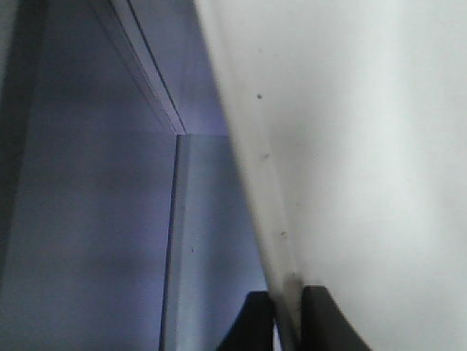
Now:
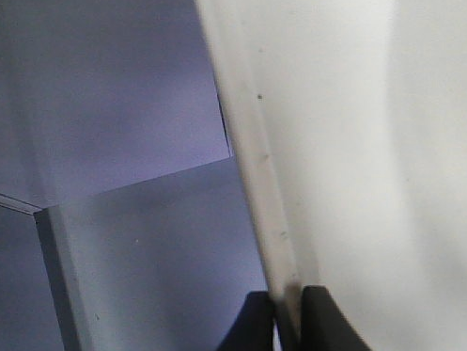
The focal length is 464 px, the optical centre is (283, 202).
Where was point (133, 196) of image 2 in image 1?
hidden
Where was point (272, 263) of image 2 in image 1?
moved
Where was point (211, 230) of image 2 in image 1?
hidden
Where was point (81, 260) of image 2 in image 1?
[195, 192]
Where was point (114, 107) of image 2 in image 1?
hidden
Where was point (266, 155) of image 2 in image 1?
moved
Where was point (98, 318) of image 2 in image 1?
[194, 249]
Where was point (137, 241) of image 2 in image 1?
hidden
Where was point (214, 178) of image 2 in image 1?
hidden
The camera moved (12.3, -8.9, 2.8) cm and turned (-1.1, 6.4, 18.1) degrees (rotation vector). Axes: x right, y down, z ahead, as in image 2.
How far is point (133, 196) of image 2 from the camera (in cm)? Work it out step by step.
In image 1: hidden, so can't triangulate
Estimated depth: about 108.5 cm
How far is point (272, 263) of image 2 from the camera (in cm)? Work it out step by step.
In image 1: it moved, so can't triangulate
Estimated depth: about 12.7 cm
